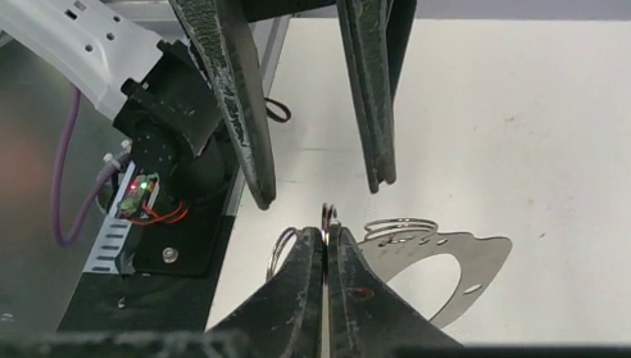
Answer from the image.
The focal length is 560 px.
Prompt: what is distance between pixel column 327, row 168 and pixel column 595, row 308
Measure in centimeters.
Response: It's about 26.1 centimeters.

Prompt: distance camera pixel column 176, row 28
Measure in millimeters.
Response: Maybe 714 millimeters.

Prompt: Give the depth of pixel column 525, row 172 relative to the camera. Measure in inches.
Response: Looks like 20.0 inches.

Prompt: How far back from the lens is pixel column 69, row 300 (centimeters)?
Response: About 48.4 centimeters from the camera.

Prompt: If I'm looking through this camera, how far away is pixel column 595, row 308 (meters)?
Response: Roughly 0.426 meters from the viewpoint.

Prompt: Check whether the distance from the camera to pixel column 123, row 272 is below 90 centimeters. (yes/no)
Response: yes

